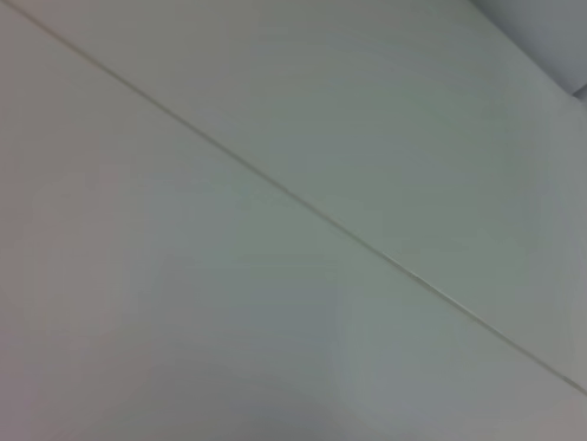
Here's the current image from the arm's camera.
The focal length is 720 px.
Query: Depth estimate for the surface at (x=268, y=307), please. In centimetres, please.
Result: The surface at (x=268, y=307) is at a depth of 31.1 cm.
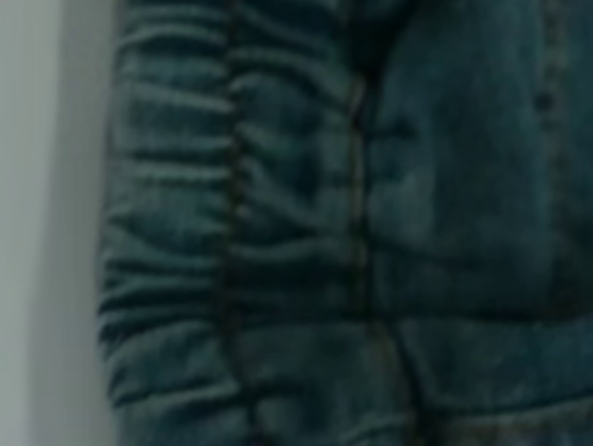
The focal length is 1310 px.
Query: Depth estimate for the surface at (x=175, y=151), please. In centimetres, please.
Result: The surface at (x=175, y=151) is at a depth of 20.6 cm.
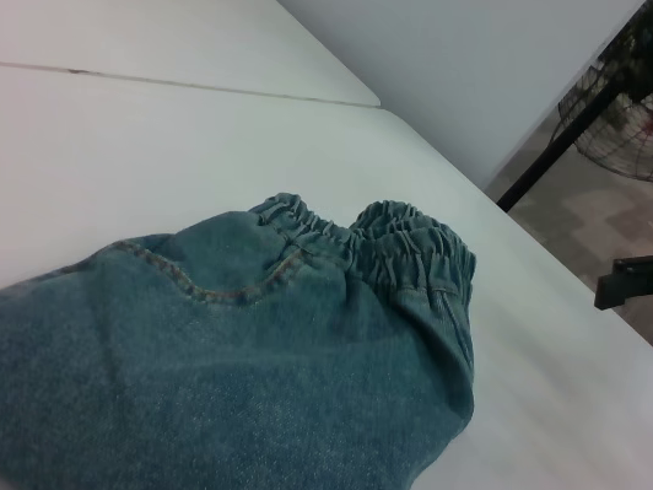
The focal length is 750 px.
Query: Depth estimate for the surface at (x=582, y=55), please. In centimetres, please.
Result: The surface at (x=582, y=55) is at a depth of 84.6 cm.
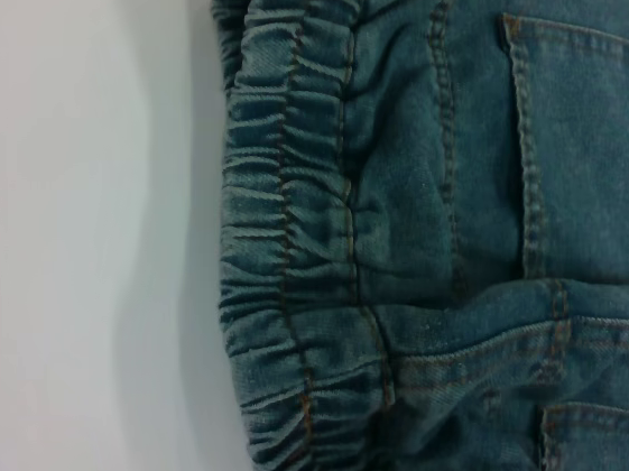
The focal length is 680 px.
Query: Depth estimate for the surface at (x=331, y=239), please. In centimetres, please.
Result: The surface at (x=331, y=239) is at a depth of 21.0 cm.
